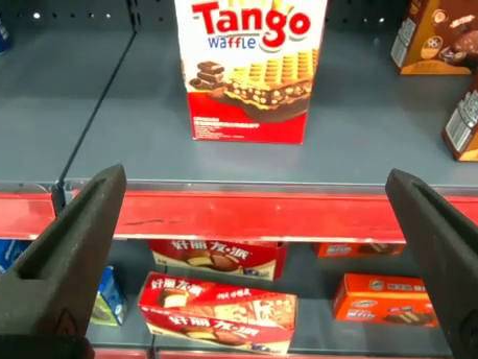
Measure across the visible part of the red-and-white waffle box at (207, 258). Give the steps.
True span ≈ 26.5 cm
Edges: (154, 257), (284, 261)
Span in pixels = √((284 − 154)² + (261 − 257)²) = 130 px
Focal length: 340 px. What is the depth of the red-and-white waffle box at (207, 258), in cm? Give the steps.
Distance from the camera = focal length × true span / span in pixels = 340 × 26.5 / 130 = 69.3 cm
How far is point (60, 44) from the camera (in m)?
0.45
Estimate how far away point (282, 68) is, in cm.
28.0
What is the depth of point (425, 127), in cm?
34.4
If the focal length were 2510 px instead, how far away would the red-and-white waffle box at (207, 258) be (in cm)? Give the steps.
Distance from the camera = focal length × true span / span in pixels = 2510 × 26.5 / 130 = 511.7 cm
